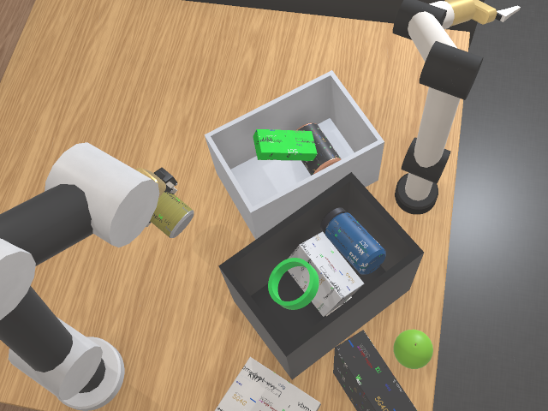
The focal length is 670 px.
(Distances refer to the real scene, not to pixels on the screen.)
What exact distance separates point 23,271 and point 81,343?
12.91 inches

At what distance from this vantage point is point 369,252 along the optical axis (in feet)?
3.906

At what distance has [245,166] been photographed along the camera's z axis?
150.0cm

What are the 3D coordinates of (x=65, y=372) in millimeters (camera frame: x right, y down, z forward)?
(-343, 275, 1096)

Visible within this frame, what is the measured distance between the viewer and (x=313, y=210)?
1.223 meters

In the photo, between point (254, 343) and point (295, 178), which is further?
point (295, 178)

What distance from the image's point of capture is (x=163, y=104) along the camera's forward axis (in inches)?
62.50

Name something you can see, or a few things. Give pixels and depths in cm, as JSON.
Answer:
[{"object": "box", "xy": [284, 145], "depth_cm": 137.1}, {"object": "jar", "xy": [353, 241], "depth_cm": 120.9}]

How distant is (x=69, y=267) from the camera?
1432 mm

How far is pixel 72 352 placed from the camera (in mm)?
1114

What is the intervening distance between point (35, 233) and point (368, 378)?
0.560m

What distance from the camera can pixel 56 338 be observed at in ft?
3.431

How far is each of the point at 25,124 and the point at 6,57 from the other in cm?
19.9

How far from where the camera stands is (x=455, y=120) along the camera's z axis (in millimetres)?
1515

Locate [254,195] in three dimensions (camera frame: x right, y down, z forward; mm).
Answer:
(-42, -22, 1469)

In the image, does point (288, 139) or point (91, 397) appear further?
point (288, 139)

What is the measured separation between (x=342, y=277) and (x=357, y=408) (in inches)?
9.81

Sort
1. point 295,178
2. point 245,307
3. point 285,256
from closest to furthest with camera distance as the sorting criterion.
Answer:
point 245,307
point 285,256
point 295,178
